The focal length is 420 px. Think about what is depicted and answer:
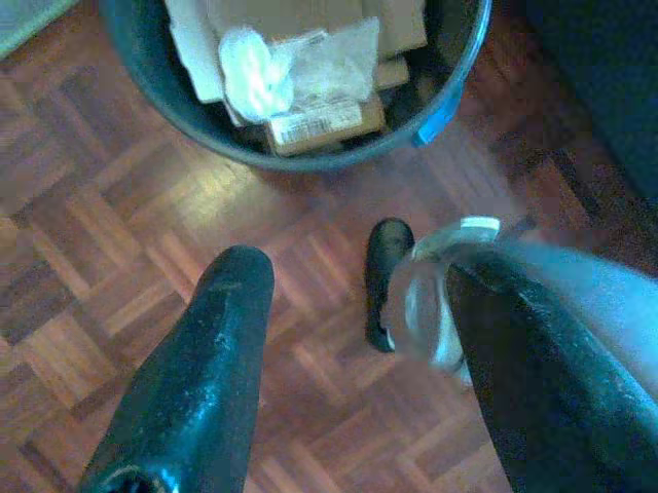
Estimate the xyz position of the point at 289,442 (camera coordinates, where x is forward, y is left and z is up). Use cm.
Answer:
(63.9, 6.1, -30.4)

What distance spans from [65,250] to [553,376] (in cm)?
69.7

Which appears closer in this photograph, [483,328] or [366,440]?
[483,328]

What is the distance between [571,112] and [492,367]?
0.671 meters

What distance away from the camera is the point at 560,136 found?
2.035ft

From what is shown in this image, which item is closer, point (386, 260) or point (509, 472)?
point (509, 472)

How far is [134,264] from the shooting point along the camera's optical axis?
620mm

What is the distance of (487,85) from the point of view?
60.8 centimetres

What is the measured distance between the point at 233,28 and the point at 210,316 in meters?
0.422

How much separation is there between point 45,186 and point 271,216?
332 mm

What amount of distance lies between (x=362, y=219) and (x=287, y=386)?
0.279 meters

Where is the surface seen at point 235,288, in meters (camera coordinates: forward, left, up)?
(0.076, 0.017, -0.008)

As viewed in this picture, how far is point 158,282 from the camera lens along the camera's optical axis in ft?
2.043

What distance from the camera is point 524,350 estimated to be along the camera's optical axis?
6.8 centimetres

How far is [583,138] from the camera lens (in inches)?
24.48

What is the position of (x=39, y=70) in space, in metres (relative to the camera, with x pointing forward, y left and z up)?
(0.589, 0.412, 0.250)

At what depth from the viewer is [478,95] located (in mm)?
609

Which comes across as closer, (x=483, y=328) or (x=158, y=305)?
(x=483, y=328)

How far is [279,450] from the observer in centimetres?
63.9

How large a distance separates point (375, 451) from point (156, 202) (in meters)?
0.507

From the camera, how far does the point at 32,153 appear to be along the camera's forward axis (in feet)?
1.967
